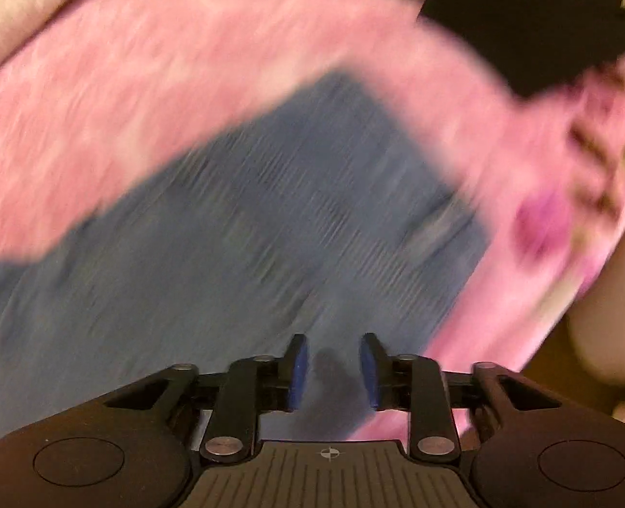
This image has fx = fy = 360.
Find the distance between the spot at pixel <499, 376> and the camera. A rough figure will do. Spell it out.
Seventy-nine millimetres.
Find the distance between the spot at pixel <193, 56> and the camera. A rough figure will do. Spell it out.
Three hundred twenty-eight millimetres.
Find the distance between the spot at pixel <346, 286> and the camera. A rough figure will do. Spell it out.
One hundred eighty-five millimetres.
Find the distance between the black garment near <524, 3> and the camera. A rough figure will do. Spell it out.
Two hundred twenty-nine millimetres.
Find the distance between the blue garment near <215, 240> and the camera. A rough figure will do. Spell it out.
One hundred ninety-five millimetres.
